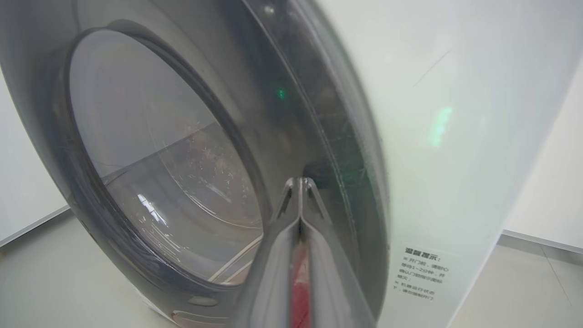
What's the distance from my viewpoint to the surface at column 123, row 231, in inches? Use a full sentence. Seen from the camera, the surface at column 123, row 231 lies at a depth of 11.9 in.
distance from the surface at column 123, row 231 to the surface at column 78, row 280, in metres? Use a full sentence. The direct distance between the surface at column 123, row 231 and the surface at column 78, row 280 works out to 0.566 m.
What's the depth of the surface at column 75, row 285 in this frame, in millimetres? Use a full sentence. The camera sees the surface at column 75, row 285 at a depth of 617 mm.
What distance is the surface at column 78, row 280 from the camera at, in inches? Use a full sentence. In this image, the depth of the surface at column 78, row 280 is roughly 24.9 in.
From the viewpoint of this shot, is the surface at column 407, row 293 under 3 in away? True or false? False.
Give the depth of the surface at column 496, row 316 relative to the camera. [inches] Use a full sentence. The surface at column 496, row 316 lies at roughly 19.0 in from the camera.
